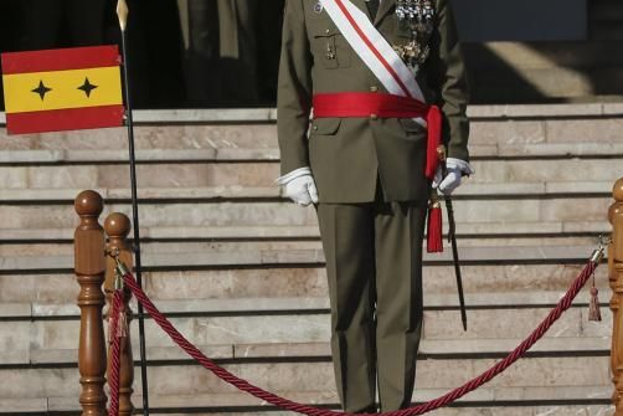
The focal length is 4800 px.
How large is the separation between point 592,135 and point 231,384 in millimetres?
5582

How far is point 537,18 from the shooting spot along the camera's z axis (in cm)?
3158

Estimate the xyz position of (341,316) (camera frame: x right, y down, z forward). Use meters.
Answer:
(0.10, 0.36, 16.19)

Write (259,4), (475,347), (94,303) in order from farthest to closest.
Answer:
(259,4) → (475,347) → (94,303)

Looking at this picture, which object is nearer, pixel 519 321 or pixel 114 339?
pixel 114 339

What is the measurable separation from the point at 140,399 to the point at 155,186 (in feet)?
11.3

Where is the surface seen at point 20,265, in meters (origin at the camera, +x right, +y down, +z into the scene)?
(-1.20, 0.23, 19.78)

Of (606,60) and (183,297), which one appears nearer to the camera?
(183,297)

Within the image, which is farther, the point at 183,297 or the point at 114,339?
the point at 183,297

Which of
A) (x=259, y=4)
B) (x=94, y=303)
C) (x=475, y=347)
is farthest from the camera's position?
(x=259, y=4)

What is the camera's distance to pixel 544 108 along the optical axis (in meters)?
22.6

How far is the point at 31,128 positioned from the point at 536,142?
5016 mm

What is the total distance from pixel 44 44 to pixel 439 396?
7968 mm

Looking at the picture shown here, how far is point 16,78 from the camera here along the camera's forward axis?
18044 millimetres

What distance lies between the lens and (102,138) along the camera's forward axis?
22.5 meters

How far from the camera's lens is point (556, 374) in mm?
18393

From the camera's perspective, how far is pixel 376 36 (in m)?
16.3

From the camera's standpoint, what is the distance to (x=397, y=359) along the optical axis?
637 inches

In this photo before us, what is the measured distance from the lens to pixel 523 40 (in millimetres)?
31269

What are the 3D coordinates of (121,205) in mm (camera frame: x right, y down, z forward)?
(-832, -11, 21009)

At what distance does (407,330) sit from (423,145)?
0.65m

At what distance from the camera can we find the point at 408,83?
16386 millimetres

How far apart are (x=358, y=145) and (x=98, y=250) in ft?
3.48
